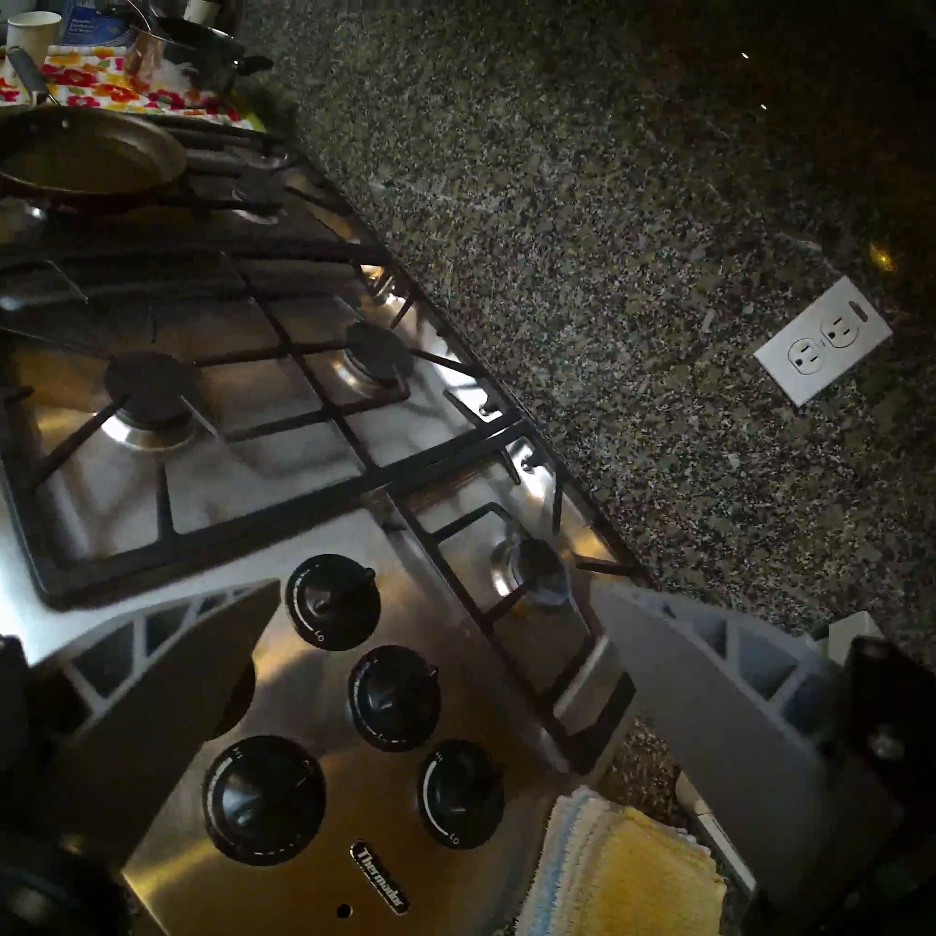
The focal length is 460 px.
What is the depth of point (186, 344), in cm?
35.7
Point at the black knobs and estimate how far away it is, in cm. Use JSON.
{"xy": [362, 687], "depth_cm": 28.6}
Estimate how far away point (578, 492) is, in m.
0.505
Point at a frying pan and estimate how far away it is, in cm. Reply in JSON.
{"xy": [80, 154], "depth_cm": 39.4}
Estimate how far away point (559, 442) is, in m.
0.592
